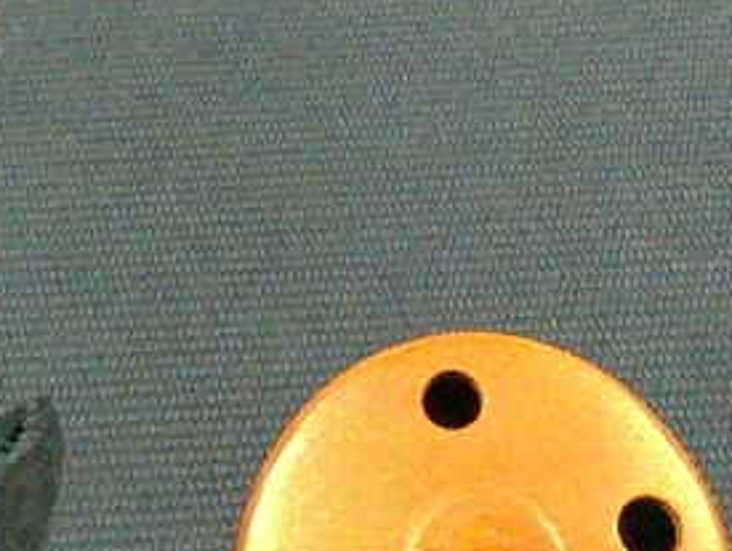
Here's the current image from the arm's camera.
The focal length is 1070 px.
Camera-to-pixel (658, 296) range?
a) 11.2cm b) 48.4cm c) 18.2cm d) 29.7cm
Answer: c)
Camera-to-pixel (533, 283) range?
a) 31.9cm b) 18.4cm c) 10.6cm d) 6.1cm
Answer: b)
Camera-to-pixel (216, 262) range?
a) 11.4cm b) 18.6cm
Answer: b)
Camera-to-pixel (360, 262) range?
a) 38.3cm b) 18.5cm
Answer: b)
